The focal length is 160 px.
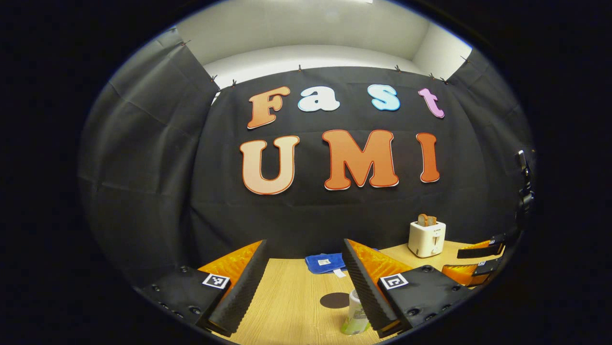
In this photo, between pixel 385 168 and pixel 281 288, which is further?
pixel 385 168

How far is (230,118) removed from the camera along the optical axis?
877 mm

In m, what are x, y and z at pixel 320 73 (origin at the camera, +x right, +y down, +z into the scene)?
(0.100, -0.784, 0.867)

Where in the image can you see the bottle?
(356, 314)

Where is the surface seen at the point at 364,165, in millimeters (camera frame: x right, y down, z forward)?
(276, -39, 689)

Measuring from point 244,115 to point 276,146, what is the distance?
14.86 inches

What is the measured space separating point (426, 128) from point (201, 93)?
1.579m

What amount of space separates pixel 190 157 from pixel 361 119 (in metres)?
1.055

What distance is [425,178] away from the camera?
0.619 meters

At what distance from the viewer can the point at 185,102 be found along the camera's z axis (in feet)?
2.276

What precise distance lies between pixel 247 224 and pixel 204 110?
985 millimetres

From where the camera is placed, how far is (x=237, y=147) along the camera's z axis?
0.806 metres

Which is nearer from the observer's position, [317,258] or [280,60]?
[317,258]

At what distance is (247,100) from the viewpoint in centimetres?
90.0

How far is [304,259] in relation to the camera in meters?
0.675

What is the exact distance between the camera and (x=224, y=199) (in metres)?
0.743

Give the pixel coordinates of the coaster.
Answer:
[334, 300]

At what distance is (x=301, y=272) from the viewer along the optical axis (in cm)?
54.4
